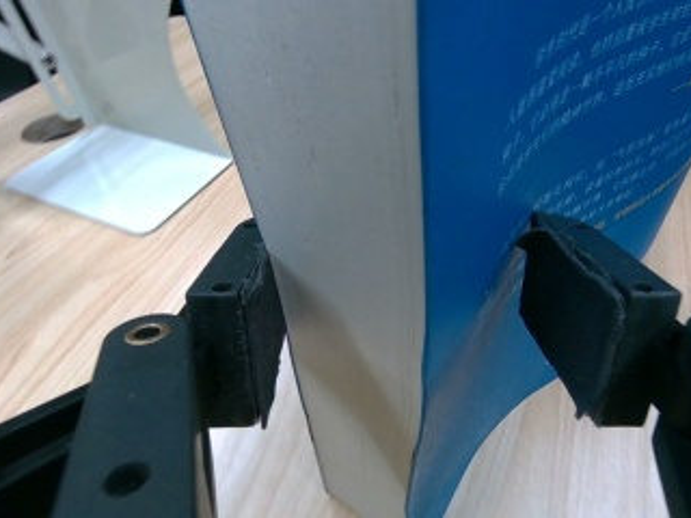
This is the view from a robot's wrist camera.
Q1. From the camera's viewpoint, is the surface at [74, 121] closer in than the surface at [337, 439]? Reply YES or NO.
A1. NO

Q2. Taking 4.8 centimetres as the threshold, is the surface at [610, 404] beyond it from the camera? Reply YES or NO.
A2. YES

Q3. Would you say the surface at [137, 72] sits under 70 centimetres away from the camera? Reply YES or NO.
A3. YES

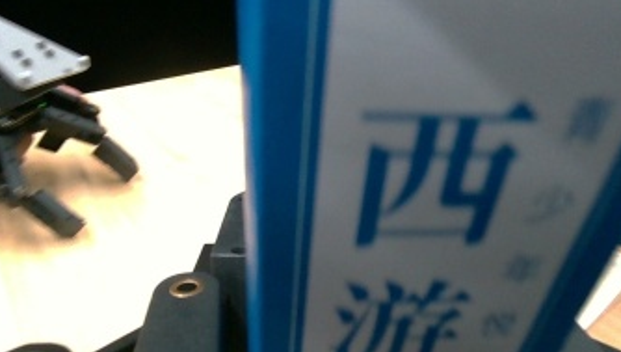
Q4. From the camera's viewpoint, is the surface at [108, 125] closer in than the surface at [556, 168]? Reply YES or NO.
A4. NO

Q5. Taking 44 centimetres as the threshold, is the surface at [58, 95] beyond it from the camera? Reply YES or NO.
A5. NO

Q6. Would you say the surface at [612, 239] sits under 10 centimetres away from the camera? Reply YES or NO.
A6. YES

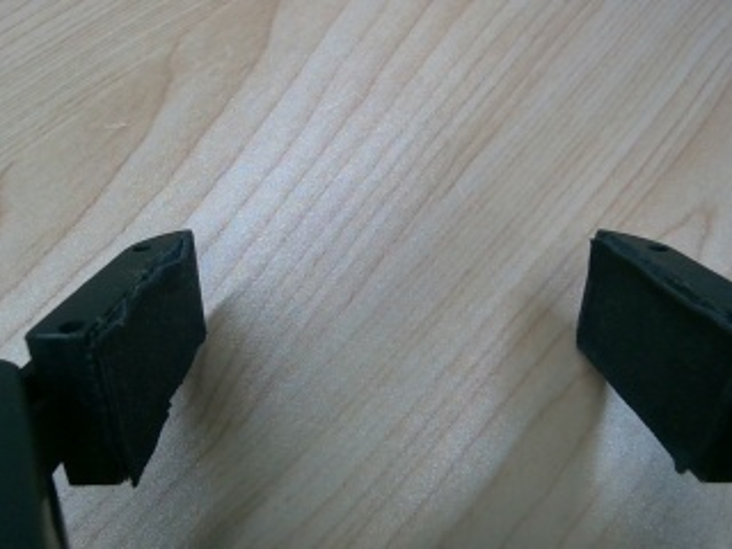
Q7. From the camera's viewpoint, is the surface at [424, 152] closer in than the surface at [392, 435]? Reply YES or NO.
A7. NO

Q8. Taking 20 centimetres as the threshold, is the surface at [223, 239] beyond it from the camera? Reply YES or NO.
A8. NO

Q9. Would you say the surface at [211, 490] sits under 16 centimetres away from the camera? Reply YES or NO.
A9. YES

